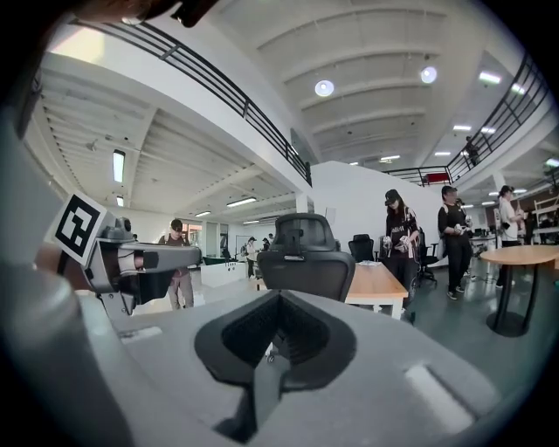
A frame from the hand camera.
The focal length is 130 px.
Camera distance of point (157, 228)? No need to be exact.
Roughly 14 feet.
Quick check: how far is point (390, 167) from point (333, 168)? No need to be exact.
Roughly 18 feet.
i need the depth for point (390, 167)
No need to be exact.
Roughly 20 feet.
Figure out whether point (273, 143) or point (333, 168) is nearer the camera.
Point (273, 143).
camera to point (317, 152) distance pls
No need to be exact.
Roughly 18 feet.
